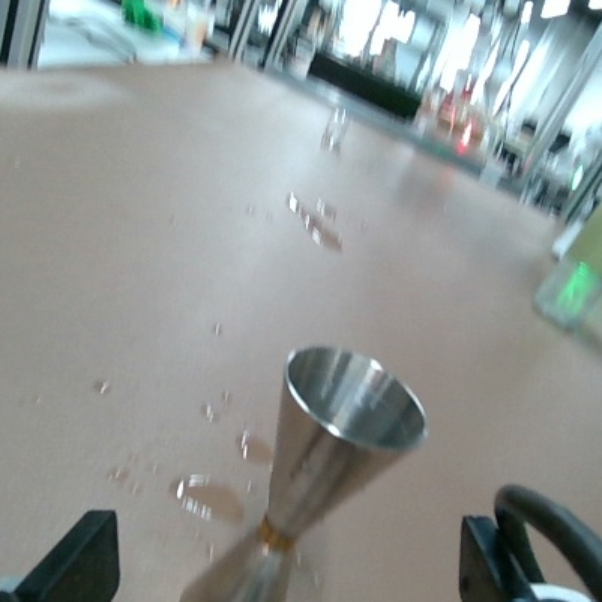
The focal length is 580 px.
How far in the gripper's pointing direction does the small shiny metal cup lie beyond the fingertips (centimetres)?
The small shiny metal cup is 3 centimeters ahead.
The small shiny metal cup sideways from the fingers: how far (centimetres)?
It comes to 2 centimeters right.
